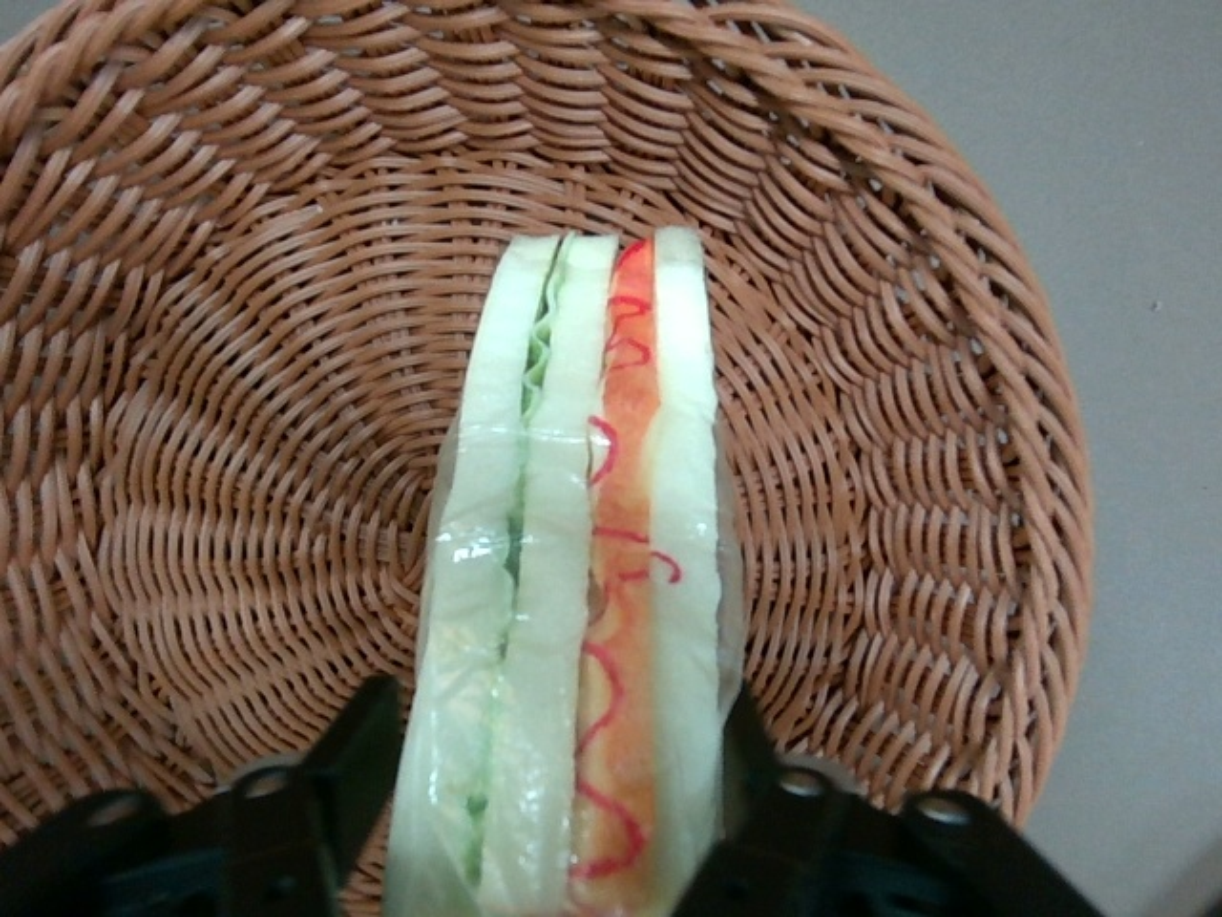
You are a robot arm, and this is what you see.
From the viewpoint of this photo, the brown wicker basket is 19.7 cm away.
